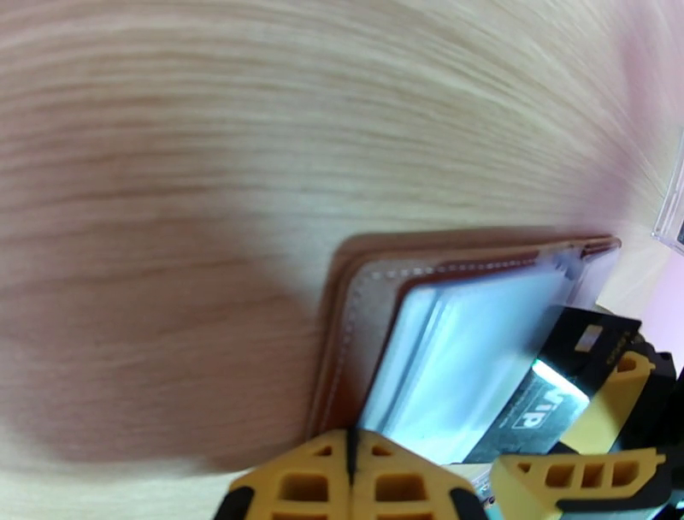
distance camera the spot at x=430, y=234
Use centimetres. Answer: 6.9 centimetres.
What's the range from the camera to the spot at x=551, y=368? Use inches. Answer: 4.3 inches.
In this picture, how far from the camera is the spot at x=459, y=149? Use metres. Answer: 0.061 metres.
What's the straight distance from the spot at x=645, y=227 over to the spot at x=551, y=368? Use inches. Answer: 6.6 inches.
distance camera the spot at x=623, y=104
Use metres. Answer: 0.086 metres.
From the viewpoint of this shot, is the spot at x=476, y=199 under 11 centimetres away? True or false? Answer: True.
